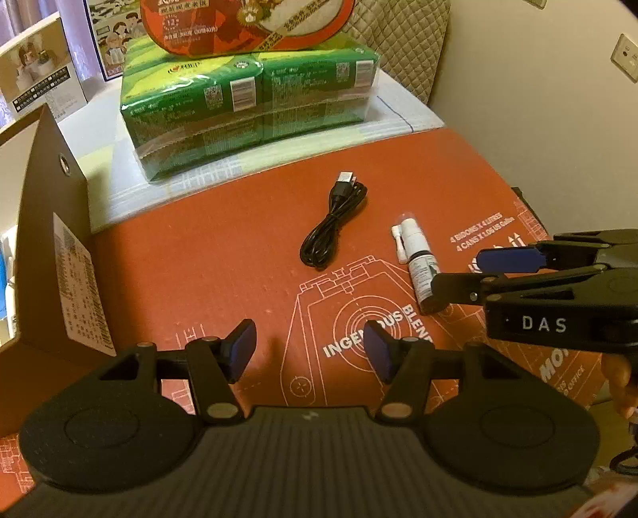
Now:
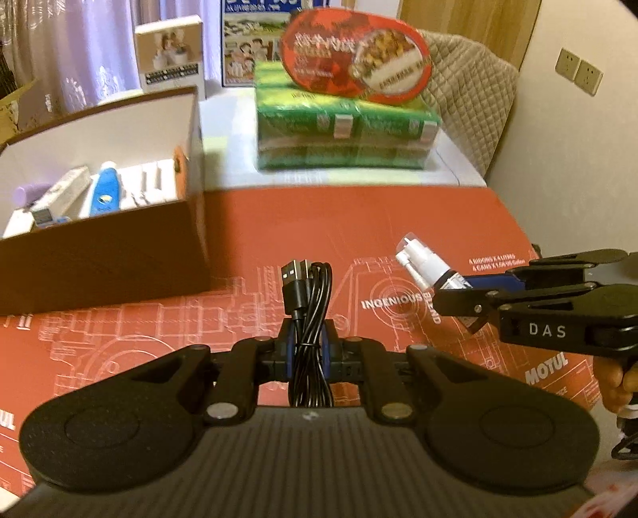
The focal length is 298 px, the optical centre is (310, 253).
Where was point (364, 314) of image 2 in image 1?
[329, 363]
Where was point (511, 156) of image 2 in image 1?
[454, 80]
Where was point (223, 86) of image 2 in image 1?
[106, 79]
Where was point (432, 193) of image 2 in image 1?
[382, 152]
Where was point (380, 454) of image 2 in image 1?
on the gripper
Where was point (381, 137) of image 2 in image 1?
[300, 95]
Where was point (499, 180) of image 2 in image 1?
[443, 106]
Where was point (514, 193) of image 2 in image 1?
[464, 118]
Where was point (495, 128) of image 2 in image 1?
[432, 53]
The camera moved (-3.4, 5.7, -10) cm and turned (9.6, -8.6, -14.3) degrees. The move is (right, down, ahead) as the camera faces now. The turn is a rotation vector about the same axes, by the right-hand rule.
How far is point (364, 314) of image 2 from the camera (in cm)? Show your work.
In image 1: (329, 363)
Lens distortion: too large to triangulate
Estimated depth ≈ 28.3 cm
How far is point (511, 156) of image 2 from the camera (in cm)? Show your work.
In image 1: (454, 80)
Lens distortion: too large to triangulate
Estimated depth ≈ 83.3 cm
